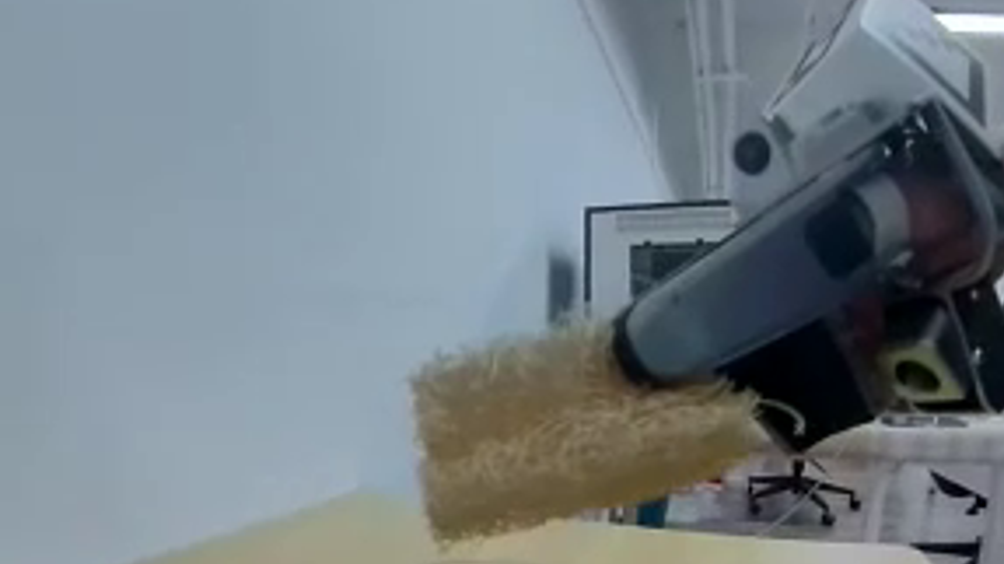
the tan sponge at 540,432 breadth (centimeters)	5.0
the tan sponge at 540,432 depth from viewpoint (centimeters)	13.4
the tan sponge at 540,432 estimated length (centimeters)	8.5
